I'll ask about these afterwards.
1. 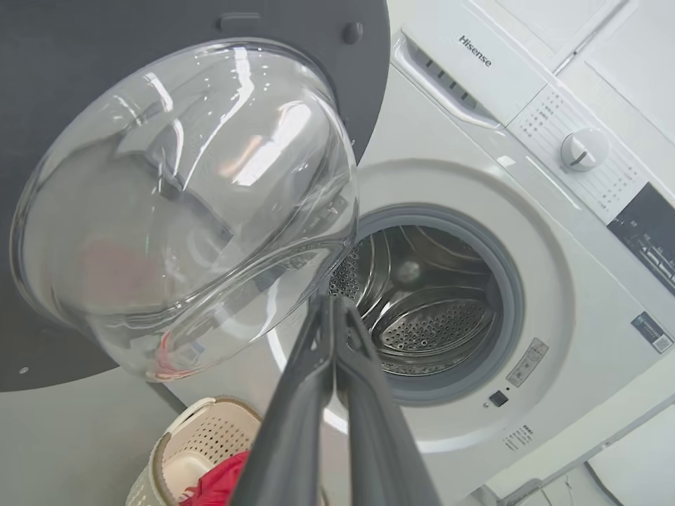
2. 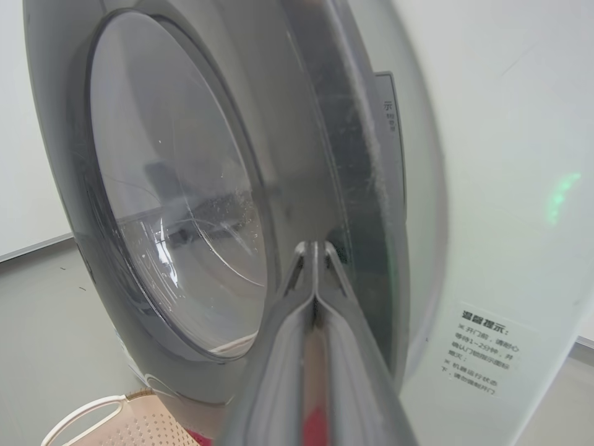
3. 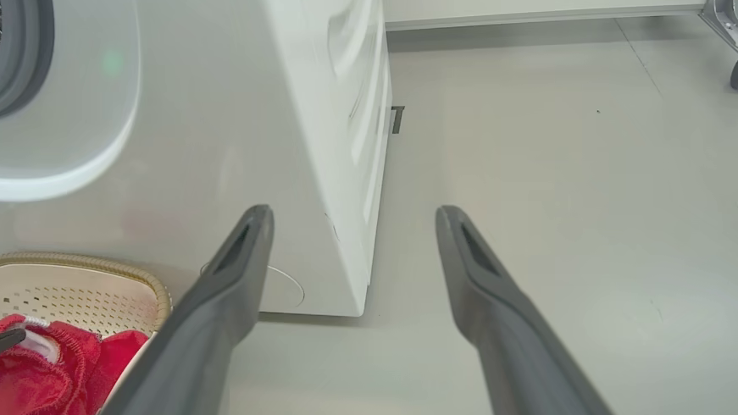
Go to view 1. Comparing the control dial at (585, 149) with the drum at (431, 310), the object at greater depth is the drum.
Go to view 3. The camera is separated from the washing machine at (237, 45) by 9in.
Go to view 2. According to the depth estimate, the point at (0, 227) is 33in from the camera.
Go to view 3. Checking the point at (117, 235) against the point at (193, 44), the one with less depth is the point at (193, 44).
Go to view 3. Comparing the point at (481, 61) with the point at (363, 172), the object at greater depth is the point at (481, 61).
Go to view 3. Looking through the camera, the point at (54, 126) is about 12in away.
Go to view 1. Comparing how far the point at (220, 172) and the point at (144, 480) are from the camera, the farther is the point at (144, 480).
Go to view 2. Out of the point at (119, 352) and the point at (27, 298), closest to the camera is the point at (119, 352).
